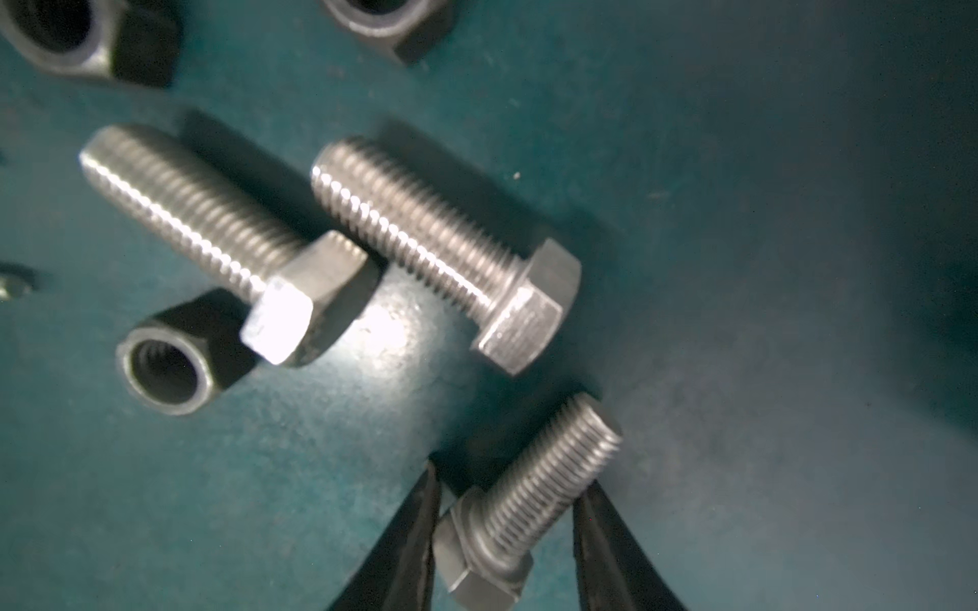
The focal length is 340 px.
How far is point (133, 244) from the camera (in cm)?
7.9
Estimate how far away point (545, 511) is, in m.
0.07
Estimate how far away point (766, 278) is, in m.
0.08
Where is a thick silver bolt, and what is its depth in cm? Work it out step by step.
Position in the image: (517, 296)
Endpoints: (316, 162), (559, 325)
Size in the image = sqrt((559 - 316)**2 + (325 - 162)**2) = 293 px
Real size ~ 5.1 cm
Distance from the camera = focal length * real size / size in the image = 340 * 5.1 / 293 = 5.9 cm
